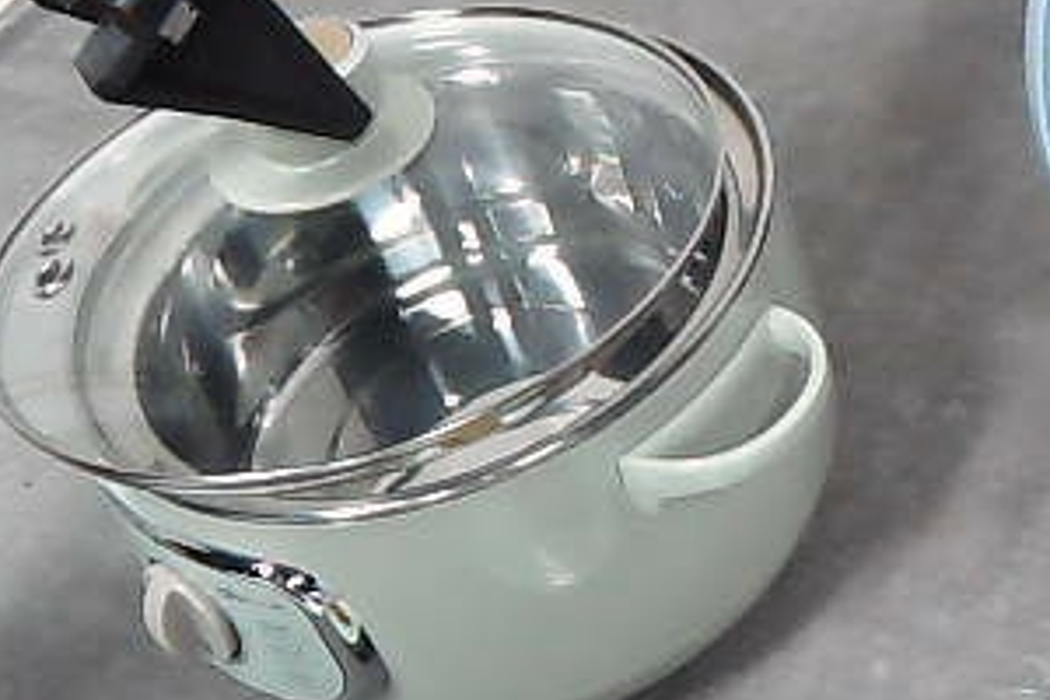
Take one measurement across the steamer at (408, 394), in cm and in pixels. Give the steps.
Actual size ≈ 22.8 cm
Opposite edges: (134, 548), (776, 189)
Size in the image = √((776 − 134)² + (548 − 189)²) = 736 px
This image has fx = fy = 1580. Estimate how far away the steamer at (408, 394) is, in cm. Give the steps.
Depth = focal length × actual size / size in the image = 1580 × 22.8 / 736 = 48.9 cm
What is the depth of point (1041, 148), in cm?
51.4
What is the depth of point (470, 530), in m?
0.448
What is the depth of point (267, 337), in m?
0.574
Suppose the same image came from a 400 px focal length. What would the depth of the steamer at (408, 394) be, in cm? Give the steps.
Depth = focal length × actual size / size in the image = 400 × 22.8 / 736 = 12.4 cm
